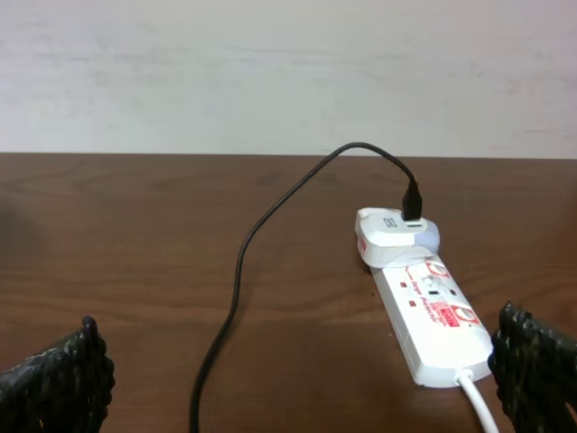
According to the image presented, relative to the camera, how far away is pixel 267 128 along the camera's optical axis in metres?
0.596

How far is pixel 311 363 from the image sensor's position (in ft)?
0.944

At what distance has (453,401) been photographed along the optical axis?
264 mm

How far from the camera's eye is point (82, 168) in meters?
0.555

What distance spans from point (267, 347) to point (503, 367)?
0.233 m

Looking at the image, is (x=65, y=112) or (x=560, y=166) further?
(x=560, y=166)

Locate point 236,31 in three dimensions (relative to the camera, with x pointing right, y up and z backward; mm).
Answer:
(-71, 249, -524)

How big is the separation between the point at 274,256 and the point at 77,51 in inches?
15.72

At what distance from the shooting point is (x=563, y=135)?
0.627m

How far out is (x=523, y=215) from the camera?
0.483 m

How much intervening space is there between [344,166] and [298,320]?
0.321 metres

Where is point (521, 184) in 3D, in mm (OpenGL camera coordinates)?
(335, 46, -557)

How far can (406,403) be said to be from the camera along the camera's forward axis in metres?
0.262

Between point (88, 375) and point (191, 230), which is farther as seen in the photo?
point (191, 230)

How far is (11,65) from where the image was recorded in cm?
52.8

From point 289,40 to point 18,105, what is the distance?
1.302 feet

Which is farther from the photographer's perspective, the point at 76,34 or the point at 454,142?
the point at 454,142
